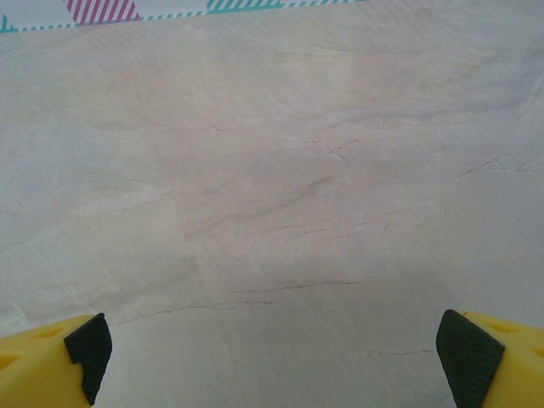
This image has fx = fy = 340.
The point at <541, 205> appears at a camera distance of eighteen centimetres.
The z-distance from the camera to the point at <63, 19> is forty-two centimetres.
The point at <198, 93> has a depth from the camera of twenty-eight centimetres.
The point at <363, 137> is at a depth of twenty-three centimetres.
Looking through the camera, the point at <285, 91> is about twenty-seven centimetres away.
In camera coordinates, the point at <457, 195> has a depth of nineteen centimetres.
